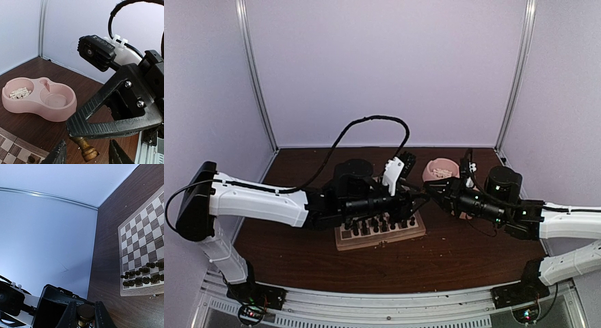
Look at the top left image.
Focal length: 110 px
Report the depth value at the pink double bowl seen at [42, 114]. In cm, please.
36.7 cm.
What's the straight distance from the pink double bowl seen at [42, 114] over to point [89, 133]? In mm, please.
325 mm.
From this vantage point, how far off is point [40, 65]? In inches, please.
25.3 in.
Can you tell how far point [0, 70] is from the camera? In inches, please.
20.8 in.
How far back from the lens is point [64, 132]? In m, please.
0.341 m.
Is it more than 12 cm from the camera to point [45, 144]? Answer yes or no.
Yes.
